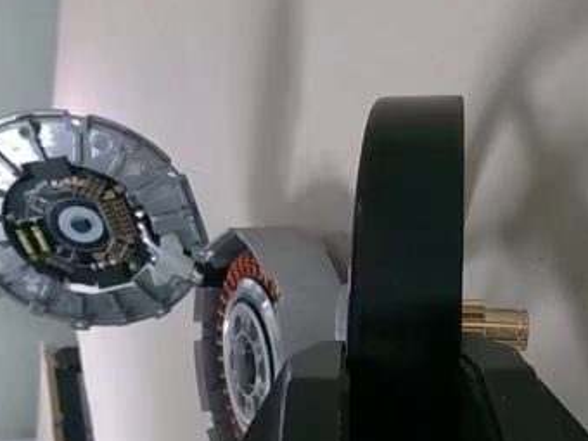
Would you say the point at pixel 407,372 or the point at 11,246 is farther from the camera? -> The point at 11,246.
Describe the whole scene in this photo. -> Parts of what looks like an opened electric motor or actuator are seen against a pale surface. A round grey metal piece with a circuit board in its middle is on the left, next to a grey housing with copper windings inside. Dark gripper parts fill the lower middle and right, with a brass-coloured cylindrical piece sticking out to the right and soft shadows behind.
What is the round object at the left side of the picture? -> It is a round grey metal cover or plate with a circuit board in its centre.
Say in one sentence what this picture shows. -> It shows a wrist or gripper camera's view of an opened motor-like device with its electronics and copper coils exposed, partly behind a black gripper part.
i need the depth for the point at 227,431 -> 255 mm.
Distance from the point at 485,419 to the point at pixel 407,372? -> 13 mm.
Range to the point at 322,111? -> 234 mm.
